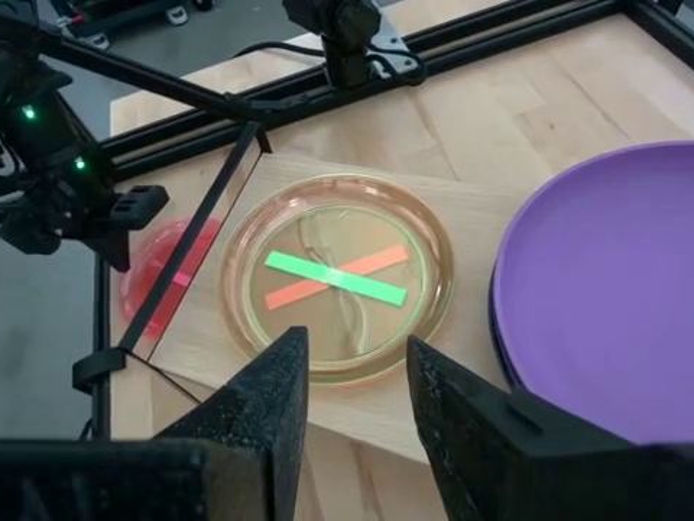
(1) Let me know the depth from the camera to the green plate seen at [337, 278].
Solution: 31.1cm.
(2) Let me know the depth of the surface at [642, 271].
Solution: 25.5cm.
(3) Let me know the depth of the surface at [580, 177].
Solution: 27.6cm.
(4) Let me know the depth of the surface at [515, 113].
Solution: 56.9cm.
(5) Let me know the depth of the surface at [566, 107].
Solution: 56.2cm.
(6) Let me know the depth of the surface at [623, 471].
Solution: 4.4cm.
